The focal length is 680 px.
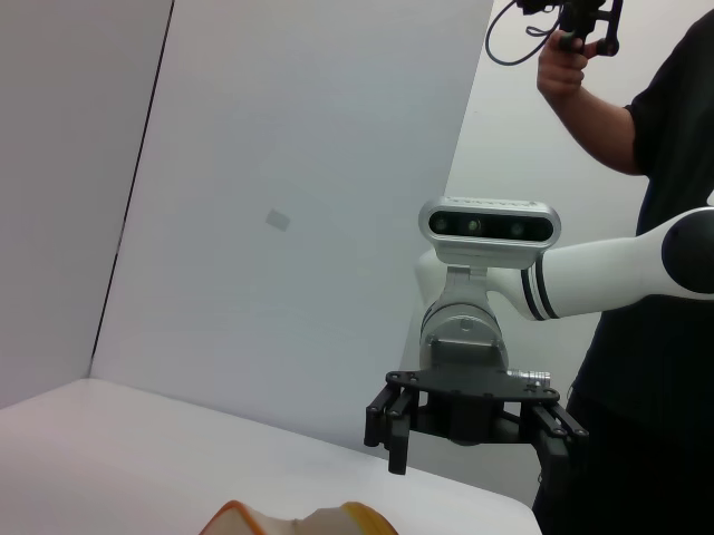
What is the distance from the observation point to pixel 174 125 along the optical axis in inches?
34.26

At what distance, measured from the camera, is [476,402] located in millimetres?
392

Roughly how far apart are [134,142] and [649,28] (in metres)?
1.184

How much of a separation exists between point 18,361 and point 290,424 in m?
0.327

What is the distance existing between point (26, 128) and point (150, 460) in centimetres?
34.0

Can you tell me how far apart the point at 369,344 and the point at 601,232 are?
895mm

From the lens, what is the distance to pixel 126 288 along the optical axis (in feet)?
2.906

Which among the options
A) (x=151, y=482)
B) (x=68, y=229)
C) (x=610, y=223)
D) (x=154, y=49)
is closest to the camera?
(x=151, y=482)

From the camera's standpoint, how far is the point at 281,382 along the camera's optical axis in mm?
874

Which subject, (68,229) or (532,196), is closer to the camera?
(68,229)

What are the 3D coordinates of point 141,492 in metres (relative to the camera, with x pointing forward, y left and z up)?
(0.608, 0.185, -0.197)

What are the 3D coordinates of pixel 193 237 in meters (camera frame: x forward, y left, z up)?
(0.875, 0.200, 0.042)

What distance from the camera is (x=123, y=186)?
0.856 meters

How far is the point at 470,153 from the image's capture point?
5.129ft

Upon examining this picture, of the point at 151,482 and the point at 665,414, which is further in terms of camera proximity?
the point at 665,414

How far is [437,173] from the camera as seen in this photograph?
0.847 meters

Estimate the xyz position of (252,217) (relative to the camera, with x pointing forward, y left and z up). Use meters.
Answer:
(0.868, 0.124, 0.067)

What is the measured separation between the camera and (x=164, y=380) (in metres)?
0.887

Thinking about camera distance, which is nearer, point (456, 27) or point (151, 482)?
point (151, 482)

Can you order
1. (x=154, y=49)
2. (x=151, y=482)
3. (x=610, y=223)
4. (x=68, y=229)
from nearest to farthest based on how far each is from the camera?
(x=151, y=482), (x=68, y=229), (x=154, y=49), (x=610, y=223)

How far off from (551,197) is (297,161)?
2.881 ft

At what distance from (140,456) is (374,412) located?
1.253 ft

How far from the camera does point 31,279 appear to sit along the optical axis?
0.709 meters
